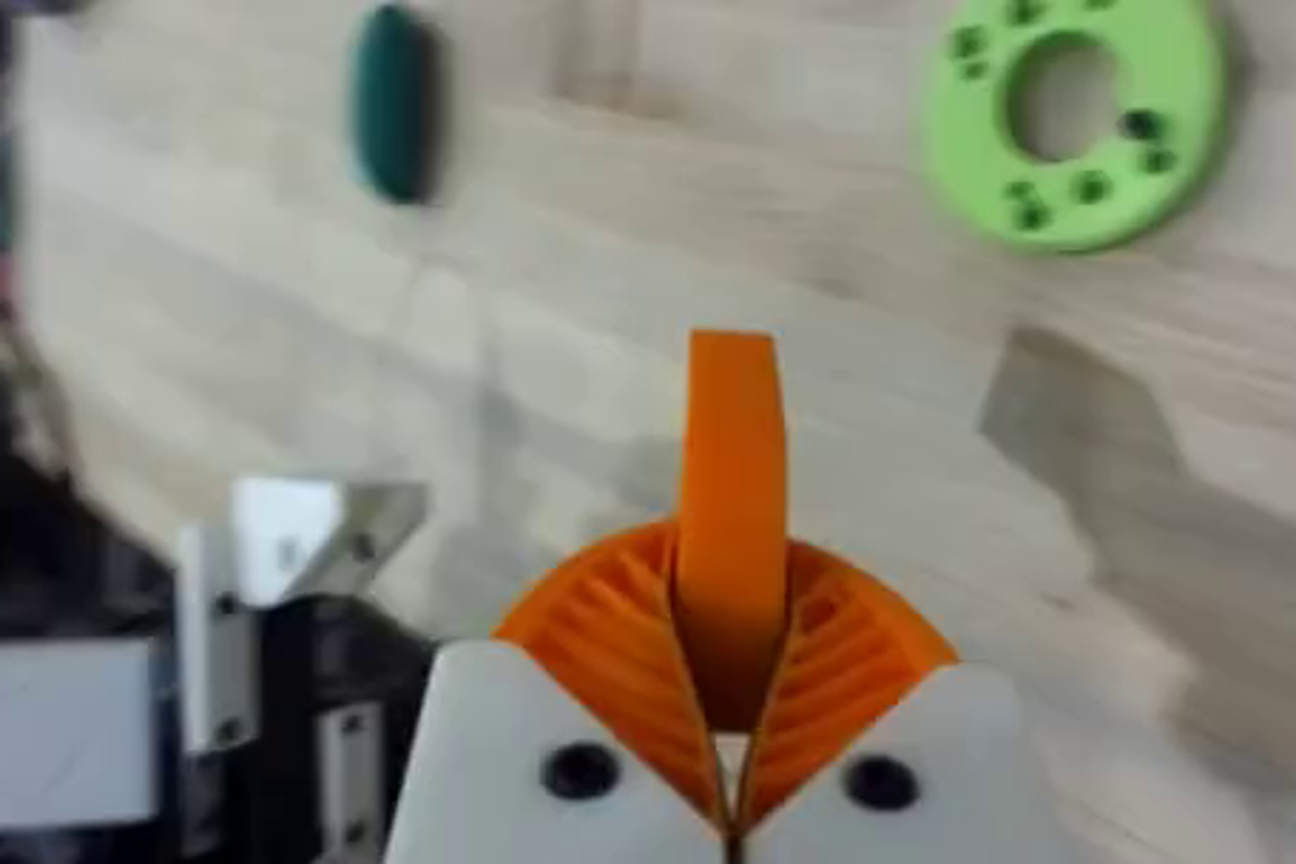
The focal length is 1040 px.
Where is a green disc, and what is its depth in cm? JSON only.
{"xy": [1075, 203], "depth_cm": 30.9}
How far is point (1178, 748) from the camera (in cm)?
32.6
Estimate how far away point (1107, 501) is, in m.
0.332
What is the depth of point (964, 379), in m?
0.357
